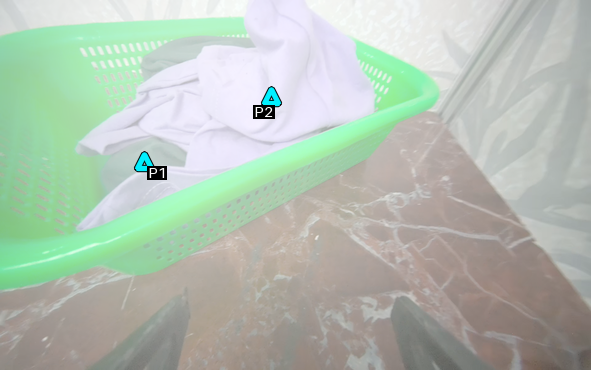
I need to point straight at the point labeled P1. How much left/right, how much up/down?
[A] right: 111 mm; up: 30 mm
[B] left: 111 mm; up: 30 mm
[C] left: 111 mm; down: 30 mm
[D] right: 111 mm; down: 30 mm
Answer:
B
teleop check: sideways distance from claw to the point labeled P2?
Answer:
left: 10 mm
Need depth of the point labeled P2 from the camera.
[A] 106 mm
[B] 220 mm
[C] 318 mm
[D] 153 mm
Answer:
D
